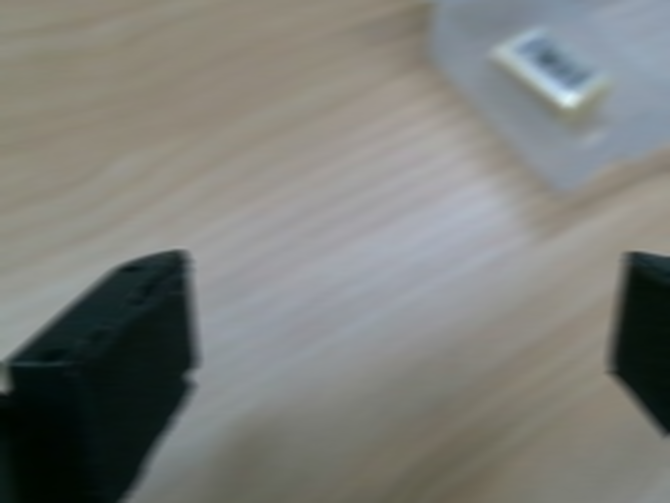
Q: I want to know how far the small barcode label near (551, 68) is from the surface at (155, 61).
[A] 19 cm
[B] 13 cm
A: B
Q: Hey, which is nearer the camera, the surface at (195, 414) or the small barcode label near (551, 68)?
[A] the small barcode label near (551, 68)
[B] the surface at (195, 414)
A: B
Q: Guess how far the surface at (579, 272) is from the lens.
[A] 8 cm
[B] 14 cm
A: B
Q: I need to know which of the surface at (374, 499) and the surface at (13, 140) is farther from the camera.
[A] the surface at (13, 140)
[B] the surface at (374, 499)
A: A
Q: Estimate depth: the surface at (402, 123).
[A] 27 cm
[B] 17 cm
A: B
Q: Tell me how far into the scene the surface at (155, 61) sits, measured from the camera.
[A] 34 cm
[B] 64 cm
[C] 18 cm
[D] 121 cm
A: C
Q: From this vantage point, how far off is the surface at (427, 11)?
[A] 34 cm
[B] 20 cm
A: B
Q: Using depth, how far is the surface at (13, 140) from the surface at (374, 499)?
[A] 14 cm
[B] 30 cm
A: A
